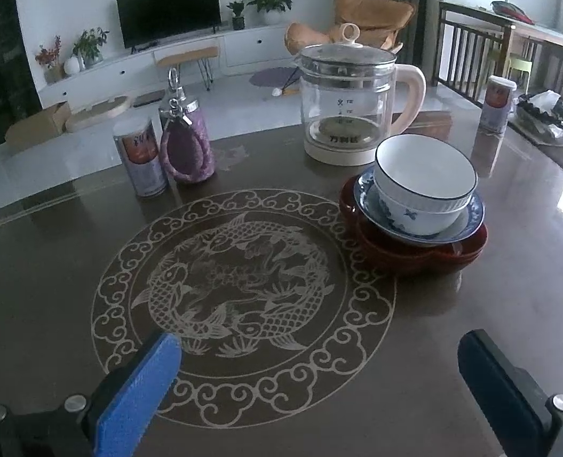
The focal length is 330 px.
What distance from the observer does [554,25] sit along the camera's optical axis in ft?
6.258

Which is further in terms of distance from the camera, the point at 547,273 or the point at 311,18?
the point at 311,18

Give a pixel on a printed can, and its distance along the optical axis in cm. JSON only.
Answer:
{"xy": [145, 165], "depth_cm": 46.8}

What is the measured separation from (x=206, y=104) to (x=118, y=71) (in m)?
0.986

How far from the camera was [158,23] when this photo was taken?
2.276 meters

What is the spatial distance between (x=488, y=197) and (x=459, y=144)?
0.170m

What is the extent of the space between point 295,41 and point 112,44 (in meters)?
1.761

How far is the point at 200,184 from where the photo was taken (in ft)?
1.711

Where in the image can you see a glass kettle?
[350,106]

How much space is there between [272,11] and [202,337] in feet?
9.512

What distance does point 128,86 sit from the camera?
245.3 cm

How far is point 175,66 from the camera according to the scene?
7.992 feet

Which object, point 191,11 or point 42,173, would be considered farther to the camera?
point 191,11

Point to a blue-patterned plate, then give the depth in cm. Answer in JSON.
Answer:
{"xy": [470, 221], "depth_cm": 31.7}

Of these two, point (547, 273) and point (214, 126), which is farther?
point (214, 126)

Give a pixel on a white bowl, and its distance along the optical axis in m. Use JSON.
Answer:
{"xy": [425, 186], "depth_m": 0.321}

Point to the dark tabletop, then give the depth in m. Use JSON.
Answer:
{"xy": [420, 378], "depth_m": 0.262}

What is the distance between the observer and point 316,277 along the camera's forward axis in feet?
1.193

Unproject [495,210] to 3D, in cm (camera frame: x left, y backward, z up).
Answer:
(-31.8, -41.7, 3.0)

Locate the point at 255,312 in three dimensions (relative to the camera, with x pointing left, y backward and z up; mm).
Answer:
(28, -336, -88)

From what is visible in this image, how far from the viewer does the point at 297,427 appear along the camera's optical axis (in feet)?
0.801

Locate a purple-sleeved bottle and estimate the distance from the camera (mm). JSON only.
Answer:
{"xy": [188, 138], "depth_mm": 455}

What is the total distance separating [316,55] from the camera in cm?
43.1
